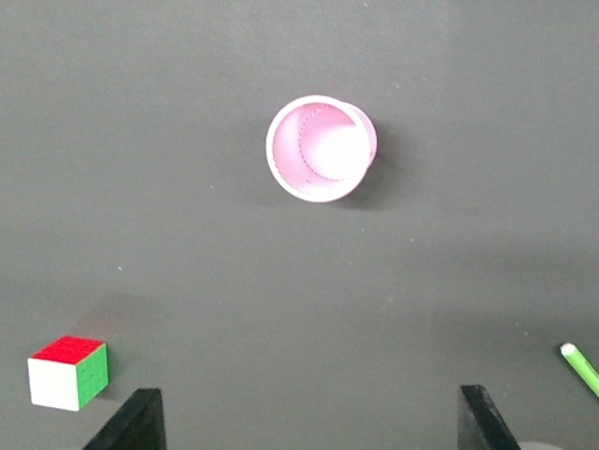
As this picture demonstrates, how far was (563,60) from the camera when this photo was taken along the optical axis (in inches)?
17.70

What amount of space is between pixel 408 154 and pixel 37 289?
483 mm

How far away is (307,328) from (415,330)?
0.398 ft

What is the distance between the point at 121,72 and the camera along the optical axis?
559 millimetres

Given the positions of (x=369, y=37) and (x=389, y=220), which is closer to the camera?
(x=369, y=37)

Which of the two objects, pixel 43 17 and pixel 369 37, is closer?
pixel 369 37

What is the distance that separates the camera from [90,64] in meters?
0.57

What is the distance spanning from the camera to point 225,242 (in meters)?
0.57

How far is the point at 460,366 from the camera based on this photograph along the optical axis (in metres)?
0.54

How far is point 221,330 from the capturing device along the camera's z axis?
0.60 m

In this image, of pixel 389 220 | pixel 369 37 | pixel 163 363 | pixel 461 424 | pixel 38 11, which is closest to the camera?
pixel 461 424

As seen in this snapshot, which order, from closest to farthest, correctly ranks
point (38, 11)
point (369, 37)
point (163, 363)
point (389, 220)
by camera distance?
point (369, 37) → point (389, 220) → point (38, 11) → point (163, 363)

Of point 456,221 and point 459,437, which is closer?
point 459,437

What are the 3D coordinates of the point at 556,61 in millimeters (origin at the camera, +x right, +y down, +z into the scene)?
(241, -153, 451)

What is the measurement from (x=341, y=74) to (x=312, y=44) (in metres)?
0.04

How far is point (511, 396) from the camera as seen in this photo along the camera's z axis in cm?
53.2

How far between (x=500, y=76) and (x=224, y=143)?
0.29 metres

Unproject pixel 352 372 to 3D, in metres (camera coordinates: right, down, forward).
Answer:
(0.061, 0.169, 0.572)

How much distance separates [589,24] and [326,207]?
0.999 ft

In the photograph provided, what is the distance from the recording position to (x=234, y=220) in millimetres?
566

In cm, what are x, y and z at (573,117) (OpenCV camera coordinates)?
(26.1, -10.2, 45.8)

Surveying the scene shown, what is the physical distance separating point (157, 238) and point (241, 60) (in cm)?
22.2

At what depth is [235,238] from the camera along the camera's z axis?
0.57 meters
